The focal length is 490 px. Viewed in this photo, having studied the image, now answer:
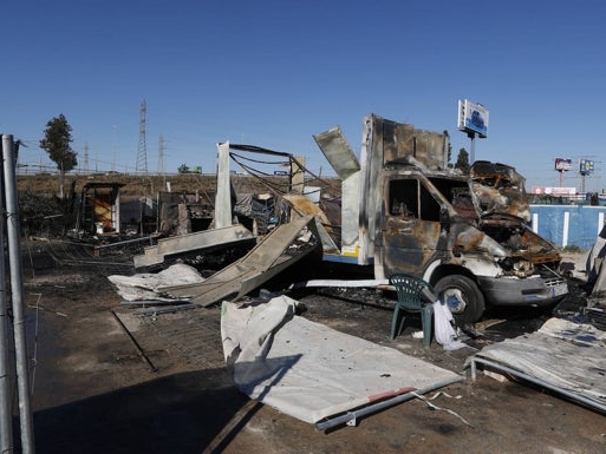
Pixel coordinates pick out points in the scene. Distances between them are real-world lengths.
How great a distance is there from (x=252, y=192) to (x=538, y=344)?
38.9 ft

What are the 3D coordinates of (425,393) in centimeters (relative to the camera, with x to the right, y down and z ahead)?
(121, 164, 484)

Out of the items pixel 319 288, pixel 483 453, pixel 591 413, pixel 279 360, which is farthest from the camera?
pixel 319 288

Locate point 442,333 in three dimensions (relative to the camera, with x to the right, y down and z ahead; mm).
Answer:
(1798, 1370, 6324)

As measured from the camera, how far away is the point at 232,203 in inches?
463

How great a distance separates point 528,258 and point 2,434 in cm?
683

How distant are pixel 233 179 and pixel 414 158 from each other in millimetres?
6609

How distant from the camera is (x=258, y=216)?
1384 centimetres

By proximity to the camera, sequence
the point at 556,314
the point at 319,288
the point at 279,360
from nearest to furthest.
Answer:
the point at 279,360
the point at 556,314
the point at 319,288

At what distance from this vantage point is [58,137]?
3653 centimetres

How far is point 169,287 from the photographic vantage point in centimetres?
823

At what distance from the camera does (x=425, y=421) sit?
14.1ft

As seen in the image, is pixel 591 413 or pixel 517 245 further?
pixel 517 245

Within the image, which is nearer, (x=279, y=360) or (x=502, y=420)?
(x=502, y=420)

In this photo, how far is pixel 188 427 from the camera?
164 inches

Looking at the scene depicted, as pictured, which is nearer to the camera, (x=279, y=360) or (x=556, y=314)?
(x=279, y=360)

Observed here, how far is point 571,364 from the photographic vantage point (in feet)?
17.2

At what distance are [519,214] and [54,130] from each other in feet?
118

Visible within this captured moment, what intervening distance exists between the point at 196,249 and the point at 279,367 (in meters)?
5.42

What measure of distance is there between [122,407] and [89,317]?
381 cm

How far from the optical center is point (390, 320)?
7.98 m

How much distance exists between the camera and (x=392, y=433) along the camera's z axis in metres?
4.09

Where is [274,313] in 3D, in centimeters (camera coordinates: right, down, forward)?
(-39, 119, 679)
